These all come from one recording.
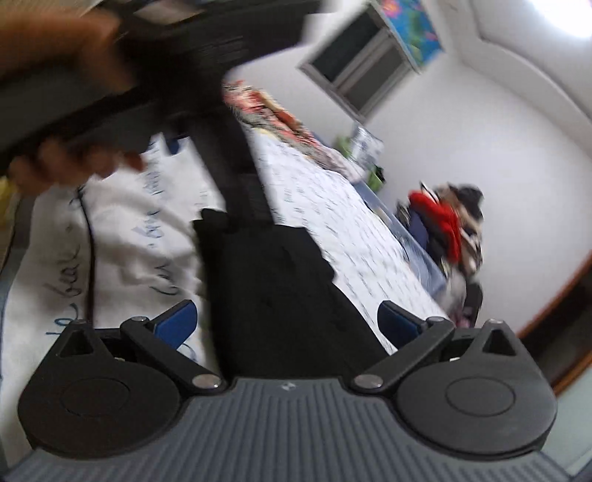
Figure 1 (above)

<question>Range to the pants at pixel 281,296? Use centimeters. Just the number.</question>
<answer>22.5</answer>
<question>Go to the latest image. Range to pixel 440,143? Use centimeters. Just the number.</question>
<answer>265.5</answer>
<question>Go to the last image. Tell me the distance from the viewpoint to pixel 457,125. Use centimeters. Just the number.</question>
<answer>253.6</answer>
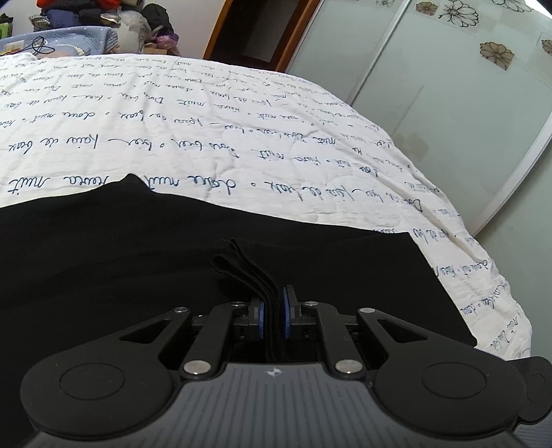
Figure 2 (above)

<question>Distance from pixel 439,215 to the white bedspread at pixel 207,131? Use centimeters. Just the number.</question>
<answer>40.1</answer>
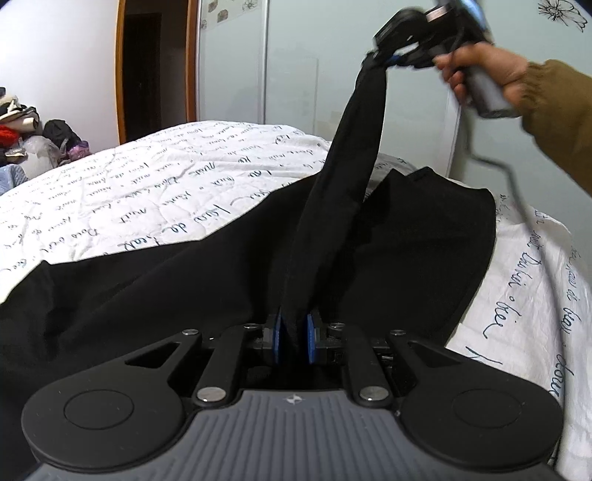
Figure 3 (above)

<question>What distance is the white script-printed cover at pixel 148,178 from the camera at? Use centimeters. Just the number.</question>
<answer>37.5</answer>
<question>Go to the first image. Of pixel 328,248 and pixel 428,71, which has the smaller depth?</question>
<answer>pixel 328,248</answer>
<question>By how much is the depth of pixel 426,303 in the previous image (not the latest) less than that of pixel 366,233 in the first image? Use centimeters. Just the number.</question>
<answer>46.7</answer>
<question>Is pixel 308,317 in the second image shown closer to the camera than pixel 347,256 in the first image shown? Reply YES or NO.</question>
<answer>YES</answer>
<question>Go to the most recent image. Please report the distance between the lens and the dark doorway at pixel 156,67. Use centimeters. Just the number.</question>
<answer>287.5</answer>
